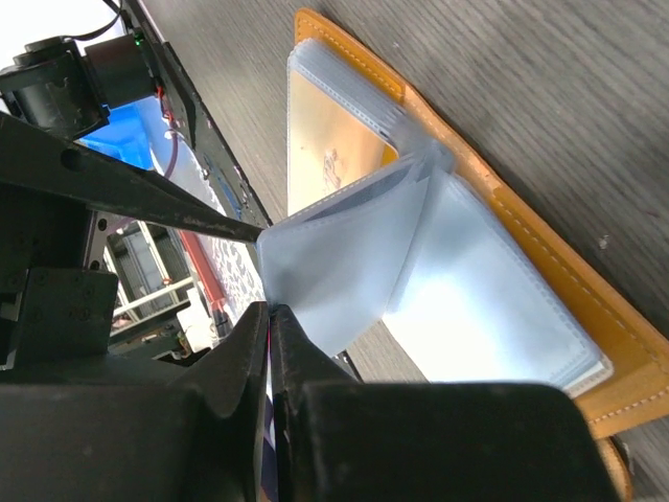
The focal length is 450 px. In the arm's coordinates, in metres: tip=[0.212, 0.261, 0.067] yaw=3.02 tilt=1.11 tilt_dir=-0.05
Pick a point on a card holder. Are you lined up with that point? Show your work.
Card holder: pixel (655, 386)
Where the gripper would land, going straight down: (416, 245)
Offset right in the picture ≈ 0.073 m
Offset up in the picture ≈ 0.041 m, ignoring height (the point only appears below the landing spot because of the viewpoint)
Picture right, in the arm's axes = (cos(yaw), sin(yaw)) = (cos(3.02), sin(3.02)) = (-0.993, 0.121)
Picture up, in the arm's axes = (-sin(yaw), cos(yaw)) = (-0.121, -0.993)
Move = offset right × picture right + offset up × picture up = 0.073 × (-0.993, 0.121) + 0.041 × (-0.121, -0.993) = (-0.077, -0.032) m
Goal = tip + move = (0.212, 0.261) + (-0.077, -0.032) = (0.135, 0.229) m
Distance to move = √((-0.077)² + (-0.032)²) = 0.083 m
Lined up (within 0.02 m)? 0.083 ≥ 0.02, so no
